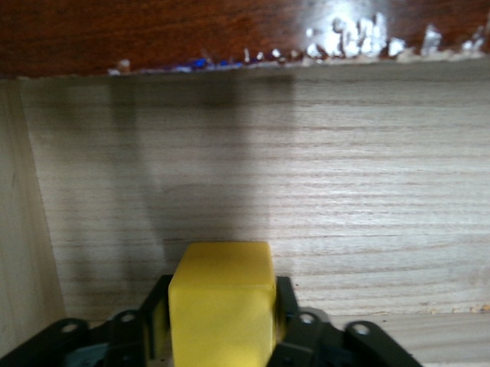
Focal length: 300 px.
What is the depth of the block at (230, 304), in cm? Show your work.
Real size ≈ 4.8 cm
Edge pixels: (168, 304), (275, 304)
Apparent size = 275 - 168 = 107 px
Depth = focal length × real size / apparent size = 300 × 4.8 / 107 = 13.5 cm
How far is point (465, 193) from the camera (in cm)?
16.9
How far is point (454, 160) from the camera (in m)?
0.164
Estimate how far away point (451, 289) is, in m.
0.183
